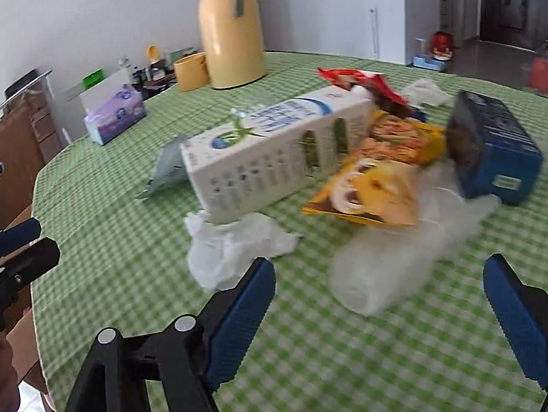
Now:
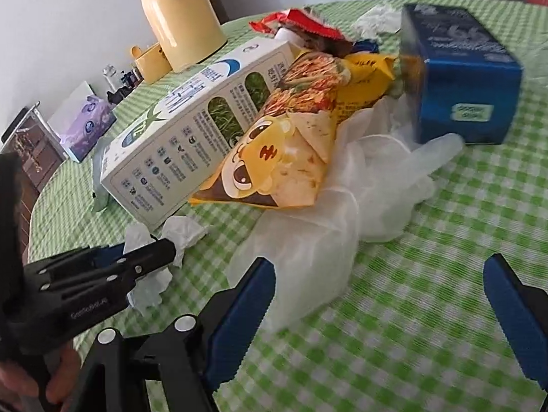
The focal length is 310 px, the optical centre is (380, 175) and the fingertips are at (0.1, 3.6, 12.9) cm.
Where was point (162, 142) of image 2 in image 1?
[257, 155]
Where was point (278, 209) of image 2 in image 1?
[383, 225]
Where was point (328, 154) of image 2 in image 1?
[416, 195]
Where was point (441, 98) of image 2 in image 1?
[489, 169]
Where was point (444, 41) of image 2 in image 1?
[495, 131]
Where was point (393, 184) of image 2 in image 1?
[458, 221]
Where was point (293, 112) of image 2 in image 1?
[393, 160]
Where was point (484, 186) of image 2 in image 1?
[508, 233]
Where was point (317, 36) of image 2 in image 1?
[387, 100]
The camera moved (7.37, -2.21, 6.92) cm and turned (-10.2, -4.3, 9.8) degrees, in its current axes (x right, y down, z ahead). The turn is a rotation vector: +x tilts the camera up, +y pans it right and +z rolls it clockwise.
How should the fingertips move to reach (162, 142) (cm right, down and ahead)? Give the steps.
Match in image 1: (257, 155)
Lens distortion: too large to triangulate
Estimated depth ≈ 19.8 cm
Right of the camera ≈ -17.1 cm
Down from the camera ≈ -2.6 cm
From the fingertips = (right, down, depth) - fingertips = (-17.1, -2.6, 19.8) - (0.1, 3.6, 12.9) = (-17.2, -6.2, 6.9) cm
Would the fingertips close on that exact spot? no
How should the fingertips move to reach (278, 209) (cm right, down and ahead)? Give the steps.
Match in image 1: (383, 225)
Lens distortion: small
Corrected for the turn = (383, 225) rotated by (10.2, 4.3, -9.8) degrees = (410, 167)
Shift in x = 410 - 278 = 132 px
Pixels from centre = 410 - 380 = 30 px
Depth = (focal length · move right - pixels from centre · move ahead) / shift = (310 · 7.37 - 30 · 6.92) / 132 = (2284.7 - 207.6) / 132 = 2077.1 / 132 = 15.7 cm
Right of the camera ≈ -5.4 cm
Down from the camera ≈ 1.8 cm
From the fingertips = (right, down, depth) - fingertips = (-5.4, 1.8, 15.7) - (0.1, 3.6, 12.9) = (-5.5, -1.8, 2.8) cm
Would the fingertips close on that exact spot? no
